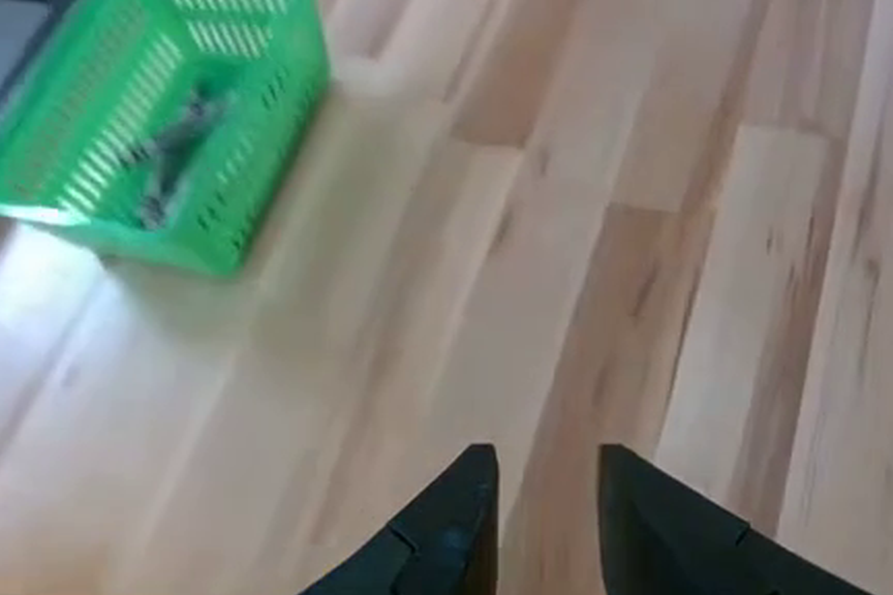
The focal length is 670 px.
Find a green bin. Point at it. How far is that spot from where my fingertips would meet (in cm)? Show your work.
Where the fingertips would meet: at (554, 480), depth ≈ 11.0 cm
Green bin: at (149, 40), depth ≈ 33.9 cm
Ahead = object depth - fingertip depth = 33.9 - 11.0 = 22.9 cm
Right of the fingertips ≈ -18.5 cm
Down from the fingertips ≈ -18.4 cm
Total distance = √(ahead² + right² + down²) = √(22.9² + (-18.5)² + (-18.4)²) = 34.7 cm
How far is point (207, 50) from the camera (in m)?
0.35
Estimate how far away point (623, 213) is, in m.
0.28
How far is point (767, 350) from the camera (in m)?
0.24
